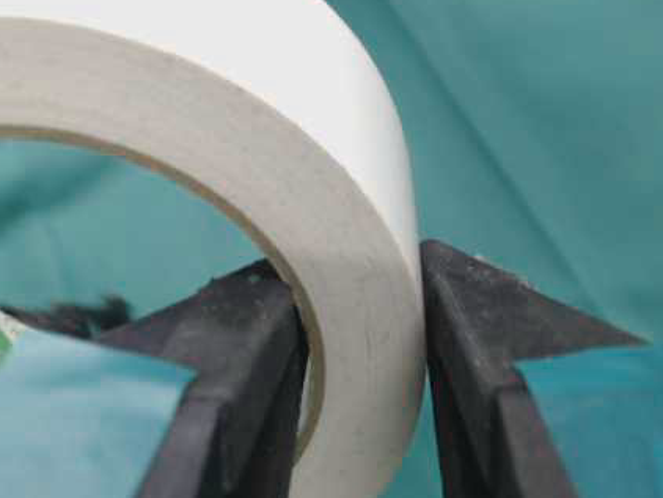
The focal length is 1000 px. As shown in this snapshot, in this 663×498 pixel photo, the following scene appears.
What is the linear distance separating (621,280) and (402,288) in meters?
0.289

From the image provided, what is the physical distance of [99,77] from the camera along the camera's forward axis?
0.113 meters

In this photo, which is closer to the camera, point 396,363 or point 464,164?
point 396,363

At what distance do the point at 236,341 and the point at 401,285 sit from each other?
32 millimetres

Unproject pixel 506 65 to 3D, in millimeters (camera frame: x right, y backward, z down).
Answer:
(85, -483, -89)

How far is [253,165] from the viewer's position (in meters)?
0.118

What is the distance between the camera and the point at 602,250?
0.407 metres

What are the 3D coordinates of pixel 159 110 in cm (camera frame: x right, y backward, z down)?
(-2.0, -11.5, -1.6)

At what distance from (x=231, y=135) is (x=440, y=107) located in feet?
1.268

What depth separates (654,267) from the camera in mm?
391

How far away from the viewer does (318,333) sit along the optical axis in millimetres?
131

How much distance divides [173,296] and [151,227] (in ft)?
0.184

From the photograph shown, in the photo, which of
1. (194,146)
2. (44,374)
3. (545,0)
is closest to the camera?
(44,374)

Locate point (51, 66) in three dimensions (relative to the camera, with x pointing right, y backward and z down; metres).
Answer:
(-0.032, -0.112, -0.021)

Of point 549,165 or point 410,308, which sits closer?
point 410,308

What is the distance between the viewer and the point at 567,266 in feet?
1.354

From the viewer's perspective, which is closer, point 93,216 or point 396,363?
point 396,363

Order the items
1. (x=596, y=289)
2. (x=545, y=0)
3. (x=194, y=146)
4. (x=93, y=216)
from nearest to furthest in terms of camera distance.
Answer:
(x=194, y=146) < (x=596, y=289) < (x=545, y=0) < (x=93, y=216)

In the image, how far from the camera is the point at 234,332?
105 millimetres

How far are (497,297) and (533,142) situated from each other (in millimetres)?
349

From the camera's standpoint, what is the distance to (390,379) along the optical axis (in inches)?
5.34

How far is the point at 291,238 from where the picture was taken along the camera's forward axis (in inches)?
4.84

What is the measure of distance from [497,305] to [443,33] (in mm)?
422
